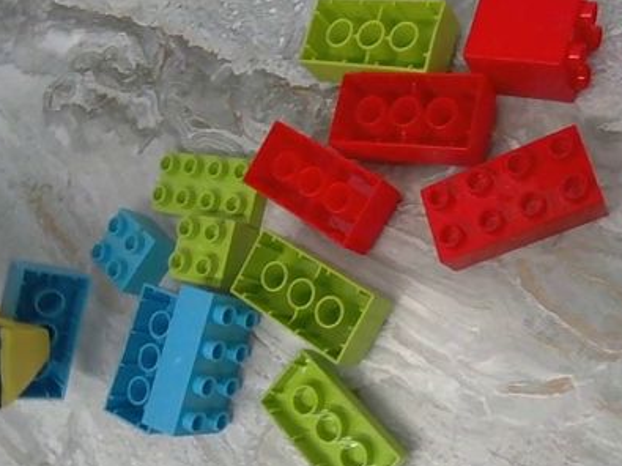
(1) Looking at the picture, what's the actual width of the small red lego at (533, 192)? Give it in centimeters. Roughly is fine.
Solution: 3
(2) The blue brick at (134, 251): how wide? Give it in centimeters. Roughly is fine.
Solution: 4
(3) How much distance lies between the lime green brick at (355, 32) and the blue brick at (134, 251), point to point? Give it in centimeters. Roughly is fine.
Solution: 15
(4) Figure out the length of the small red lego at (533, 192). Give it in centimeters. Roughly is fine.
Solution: 6
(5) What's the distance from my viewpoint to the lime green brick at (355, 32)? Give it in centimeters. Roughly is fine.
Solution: 27
